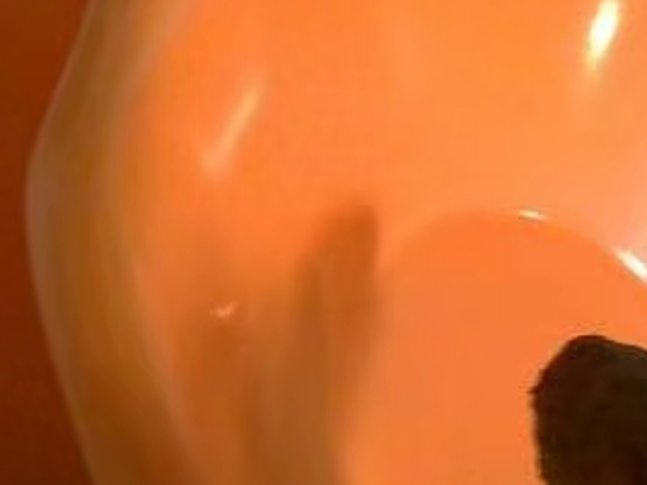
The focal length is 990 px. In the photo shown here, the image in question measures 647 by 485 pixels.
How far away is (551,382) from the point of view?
0.097 metres

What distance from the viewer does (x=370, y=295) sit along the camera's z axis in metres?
0.133

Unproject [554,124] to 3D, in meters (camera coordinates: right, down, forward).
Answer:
(0.039, -0.019, 0.165)

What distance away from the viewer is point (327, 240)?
12.4 cm

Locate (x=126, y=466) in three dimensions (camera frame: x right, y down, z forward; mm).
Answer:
(-12, 14, 58)

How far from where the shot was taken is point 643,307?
17.9 centimetres

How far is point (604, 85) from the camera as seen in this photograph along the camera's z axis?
16.9 centimetres

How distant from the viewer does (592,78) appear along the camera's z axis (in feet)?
0.549

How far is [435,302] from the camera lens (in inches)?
5.70

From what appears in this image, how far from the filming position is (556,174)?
16.8cm

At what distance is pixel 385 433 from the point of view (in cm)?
12.9

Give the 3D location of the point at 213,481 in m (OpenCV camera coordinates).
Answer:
(-0.007, 0.014, 0.057)
